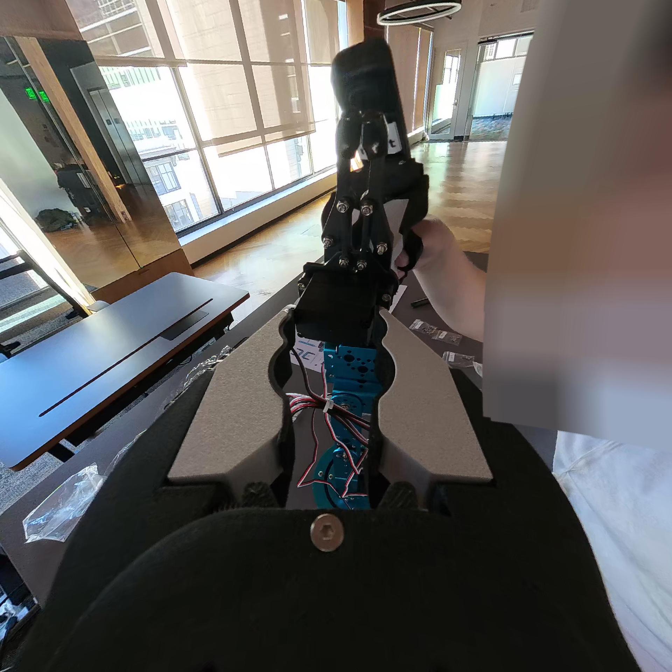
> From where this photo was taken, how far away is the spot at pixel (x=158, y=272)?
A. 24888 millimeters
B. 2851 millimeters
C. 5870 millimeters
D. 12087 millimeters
B
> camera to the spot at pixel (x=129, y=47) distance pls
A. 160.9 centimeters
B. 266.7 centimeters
B
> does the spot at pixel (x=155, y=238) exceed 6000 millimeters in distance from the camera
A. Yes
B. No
B
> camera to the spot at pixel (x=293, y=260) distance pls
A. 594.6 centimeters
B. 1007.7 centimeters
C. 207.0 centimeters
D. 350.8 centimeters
D
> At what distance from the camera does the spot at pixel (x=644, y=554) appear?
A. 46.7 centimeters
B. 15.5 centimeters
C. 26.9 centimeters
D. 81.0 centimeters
C
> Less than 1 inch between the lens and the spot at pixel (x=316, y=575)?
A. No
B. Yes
A
